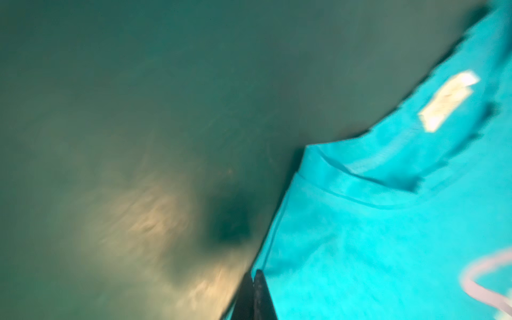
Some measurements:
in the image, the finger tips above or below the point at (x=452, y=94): below
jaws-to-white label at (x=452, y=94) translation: 14.6 cm to the right, 7.1 cm up, 7.5 cm forward
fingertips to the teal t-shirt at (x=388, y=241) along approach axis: 3.2 cm
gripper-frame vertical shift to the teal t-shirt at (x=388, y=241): 2.2 cm down
